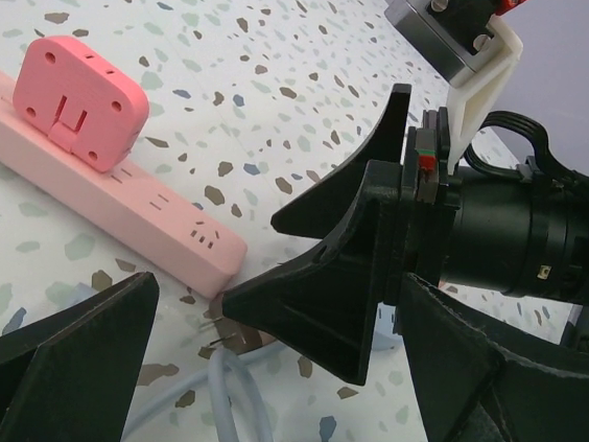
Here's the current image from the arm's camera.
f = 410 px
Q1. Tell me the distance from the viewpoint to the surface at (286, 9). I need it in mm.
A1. Depth: 530 millimeters.

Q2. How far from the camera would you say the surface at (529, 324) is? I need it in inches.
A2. The depth is 18.0 inches.

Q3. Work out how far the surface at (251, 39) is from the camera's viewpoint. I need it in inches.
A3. Maybe 17.8 inches.

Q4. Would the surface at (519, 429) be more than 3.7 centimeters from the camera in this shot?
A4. yes

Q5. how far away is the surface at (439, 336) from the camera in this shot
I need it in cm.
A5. It's 10.3 centimeters away.

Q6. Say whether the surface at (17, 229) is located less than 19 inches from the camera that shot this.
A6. yes

